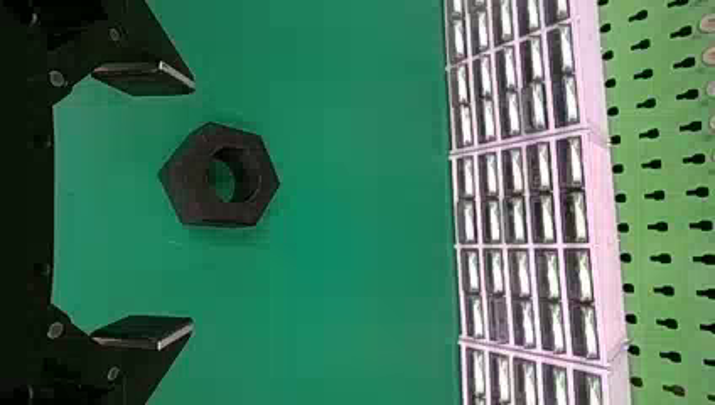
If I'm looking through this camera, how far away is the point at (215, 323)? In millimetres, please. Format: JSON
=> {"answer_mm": 347}
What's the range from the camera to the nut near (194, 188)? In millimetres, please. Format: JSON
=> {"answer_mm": 296}
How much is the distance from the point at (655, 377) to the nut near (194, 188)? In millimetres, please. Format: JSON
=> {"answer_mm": 720}
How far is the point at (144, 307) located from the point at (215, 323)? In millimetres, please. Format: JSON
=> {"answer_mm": 66}
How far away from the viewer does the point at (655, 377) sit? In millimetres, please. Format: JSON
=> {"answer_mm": 569}
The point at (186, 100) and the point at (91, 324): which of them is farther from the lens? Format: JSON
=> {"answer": "point at (186, 100)"}
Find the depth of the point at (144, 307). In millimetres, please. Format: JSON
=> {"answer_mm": 306}
